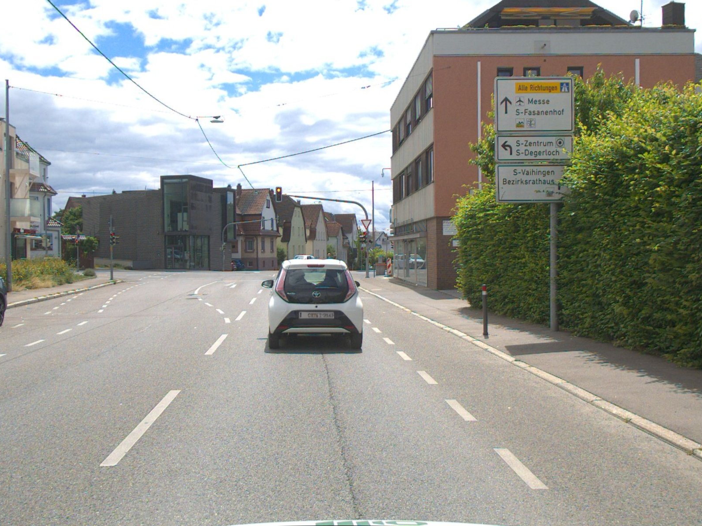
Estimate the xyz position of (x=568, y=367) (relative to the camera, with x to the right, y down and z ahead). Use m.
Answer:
(2.94, 1.34, 9.65)

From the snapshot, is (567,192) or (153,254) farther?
(153,254)

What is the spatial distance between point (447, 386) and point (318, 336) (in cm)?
351

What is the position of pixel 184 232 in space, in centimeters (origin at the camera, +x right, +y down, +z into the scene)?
(-1800, -307, 7592)

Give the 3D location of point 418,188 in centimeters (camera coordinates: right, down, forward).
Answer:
(342, -361, 3601)

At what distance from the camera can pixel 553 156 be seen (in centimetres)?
1343

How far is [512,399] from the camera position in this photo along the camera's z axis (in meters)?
7.73

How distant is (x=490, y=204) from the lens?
1689 centimetres

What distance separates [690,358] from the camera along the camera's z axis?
30.8ft

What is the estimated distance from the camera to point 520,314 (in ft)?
52.9

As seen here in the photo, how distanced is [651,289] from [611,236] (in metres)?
1.21

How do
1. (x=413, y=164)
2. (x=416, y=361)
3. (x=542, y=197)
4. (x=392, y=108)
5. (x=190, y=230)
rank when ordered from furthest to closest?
(x=190, y=230) → (x=392, y=108) → (x=413, y=164) → (x=542, y=197) → (x=416, y=361)

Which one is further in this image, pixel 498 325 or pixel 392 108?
pixel 392 108

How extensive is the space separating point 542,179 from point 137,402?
8.91m

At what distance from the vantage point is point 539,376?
30.5 feet

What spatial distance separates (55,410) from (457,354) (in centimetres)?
627

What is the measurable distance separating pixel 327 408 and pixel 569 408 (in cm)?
248

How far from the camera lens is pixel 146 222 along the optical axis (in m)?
77.6

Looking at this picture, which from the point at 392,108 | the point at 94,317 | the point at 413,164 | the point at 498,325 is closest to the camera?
the point at 498,325

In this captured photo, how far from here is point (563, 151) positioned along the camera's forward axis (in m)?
13.4

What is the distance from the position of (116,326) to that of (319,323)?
6.77 meters

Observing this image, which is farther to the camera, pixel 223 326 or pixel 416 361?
pixel 223 326

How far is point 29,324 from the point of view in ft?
56.5
